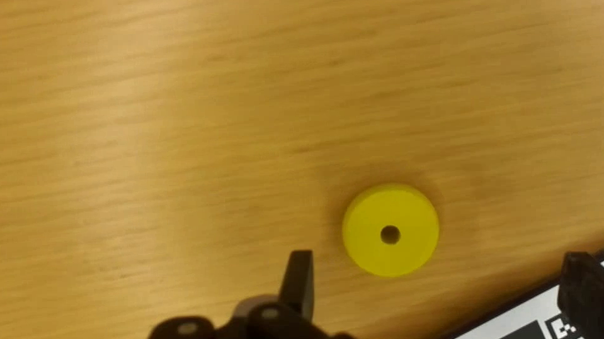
[request] To get to the checkered board near column 524, row 337, must the yellow disc move right or left in the picture?
[reply] right
[request] Hey, quick question: would the yellow disc be narrow enough for the gripper if the fingers open to 1.5 cm?
[reply] no
[request] On the screen, to get to the checkered board near column 524, row 337, which vertical direction does the yellow disc need to take?
[reply] down
